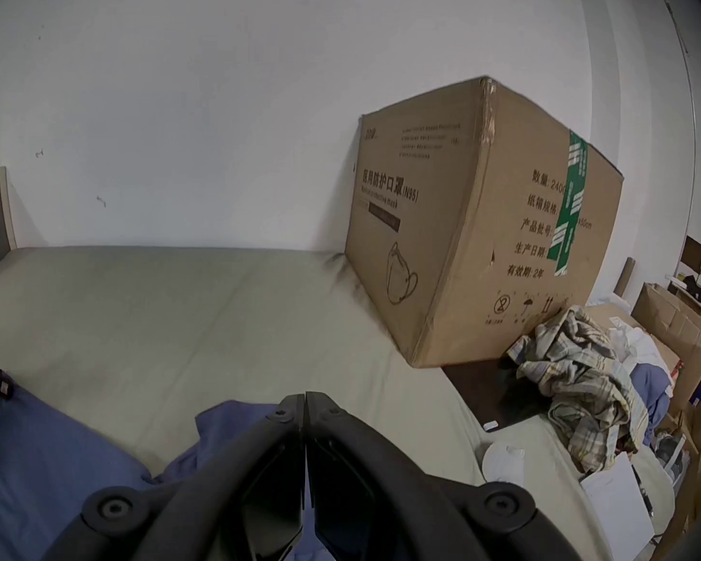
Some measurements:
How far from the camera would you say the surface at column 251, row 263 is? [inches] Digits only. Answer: 30.6
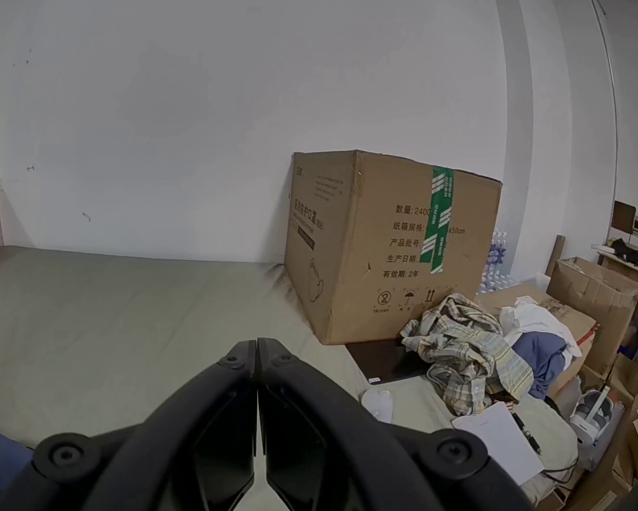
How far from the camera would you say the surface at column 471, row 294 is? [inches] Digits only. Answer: 33.2
